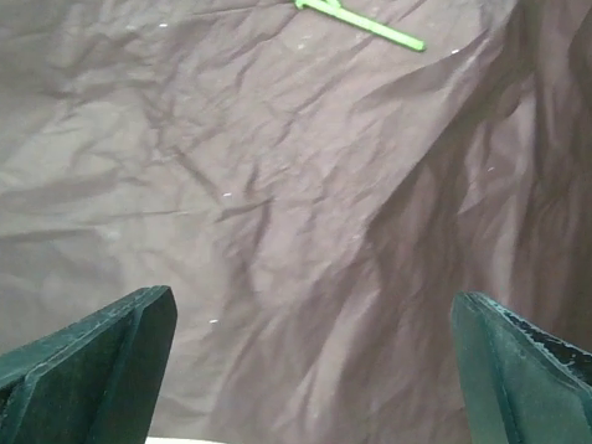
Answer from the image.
Measured from the camera, the spot at 497,242 is 0.297 metres away.
The additional distance from the camera to the spot at 371,133, beyond the spot at 27,366, is 0.213 metres.
Measured from the camera, the closer of the spot at 536,416 and the spot at 534,170 is the spot at 536,416.
The range from the camera to the spot at 331,63 is 0.305 metres.
The camera's distance to the spot at 351,372 comes out to 0.328 metres.
Taking depth into account, the spot at 371,133 and the spot at 534,170 are 0.093 metres apart.
